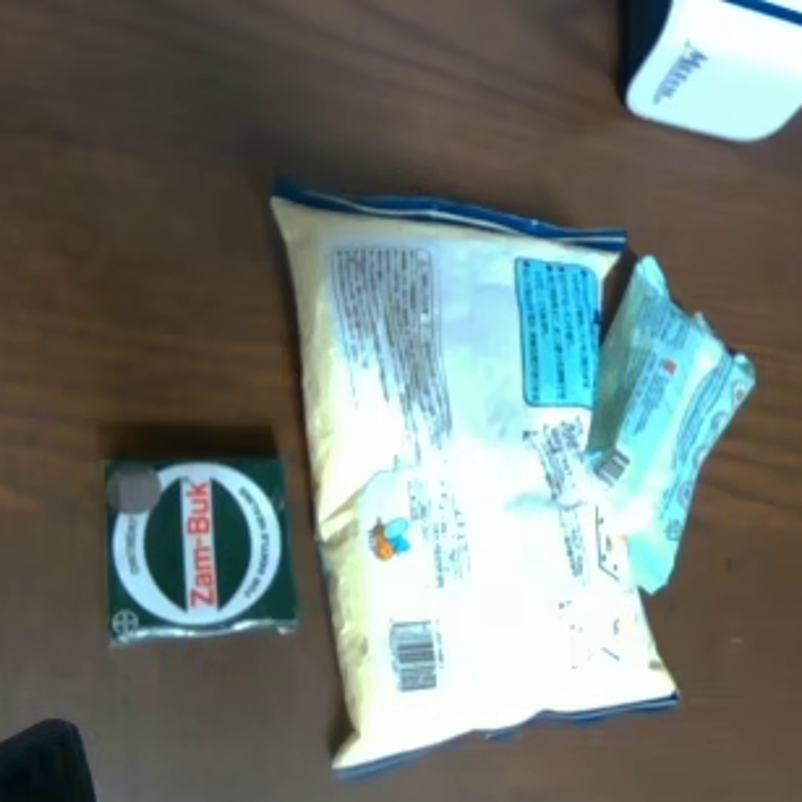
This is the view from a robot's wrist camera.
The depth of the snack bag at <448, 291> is 12 inches.
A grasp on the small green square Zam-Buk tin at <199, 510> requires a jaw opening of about 2 inches.
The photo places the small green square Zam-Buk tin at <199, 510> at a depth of 12 inches.
